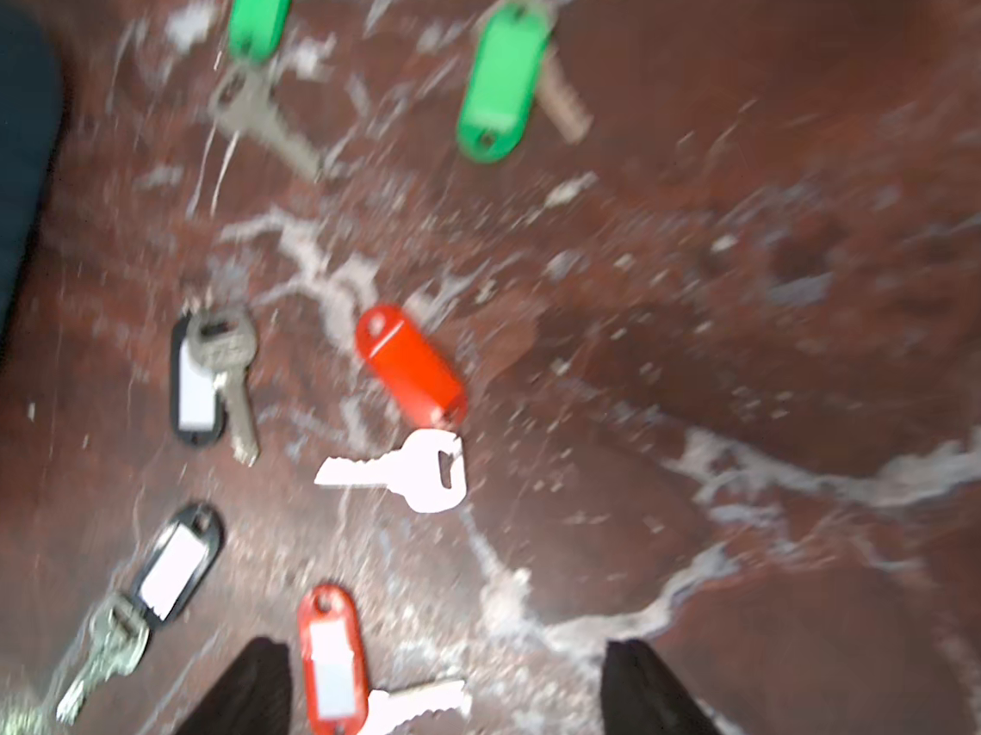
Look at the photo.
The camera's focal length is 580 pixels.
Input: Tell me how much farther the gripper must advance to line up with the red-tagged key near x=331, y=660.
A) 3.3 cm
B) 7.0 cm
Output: B
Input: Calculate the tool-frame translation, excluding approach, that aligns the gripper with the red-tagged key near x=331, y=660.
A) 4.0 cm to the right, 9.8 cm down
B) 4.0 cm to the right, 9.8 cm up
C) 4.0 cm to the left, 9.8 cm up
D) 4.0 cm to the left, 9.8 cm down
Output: D
